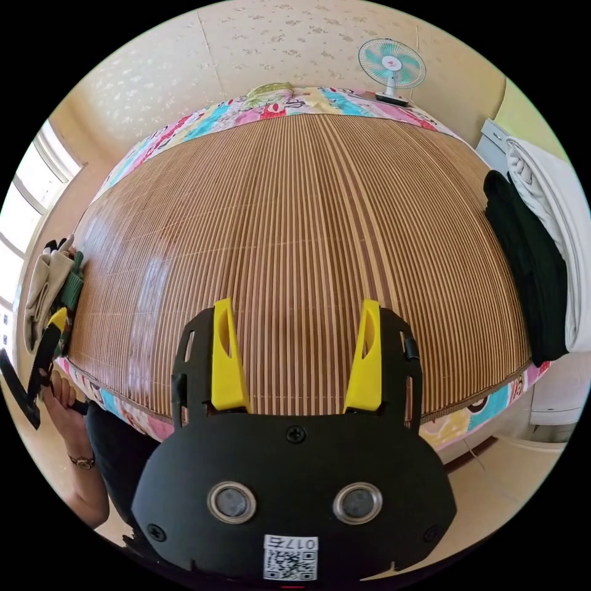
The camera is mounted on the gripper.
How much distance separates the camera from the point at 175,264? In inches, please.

10.1 inches.

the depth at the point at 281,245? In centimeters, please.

25.1 centimeters.

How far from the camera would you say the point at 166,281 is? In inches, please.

9.8 inches.

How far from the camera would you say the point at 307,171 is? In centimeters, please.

30.7 centimeters.

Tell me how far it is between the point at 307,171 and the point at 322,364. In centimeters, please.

36.6 centimeters.

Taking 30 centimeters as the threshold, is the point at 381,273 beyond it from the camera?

Nope.

